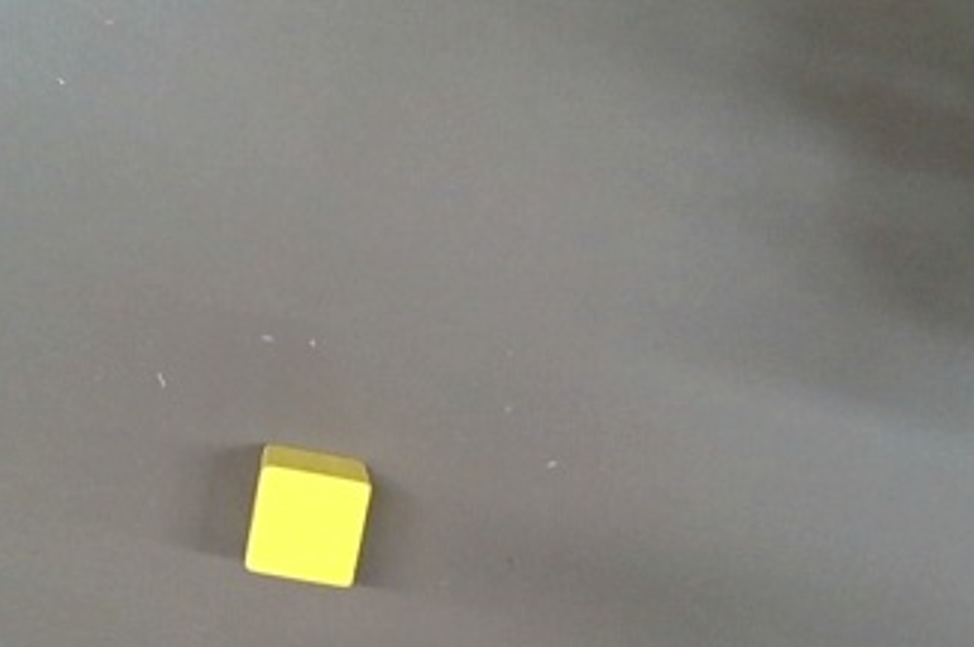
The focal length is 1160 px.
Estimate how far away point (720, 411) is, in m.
0.572
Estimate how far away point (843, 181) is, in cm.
55.4
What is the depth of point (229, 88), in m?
0.532
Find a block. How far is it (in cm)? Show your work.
Position in the image: (310, 498)
Opposite edges: (298, 580), (320, 453)
Size in pixels = √((320 − 298)² + (580 − 453)²) = 129 px
True size ≈ 5.9 cm
Distance = focal length × true size ÷ size in pixels = 1160 × 5.9 ÷ 129 = 53.1 cm
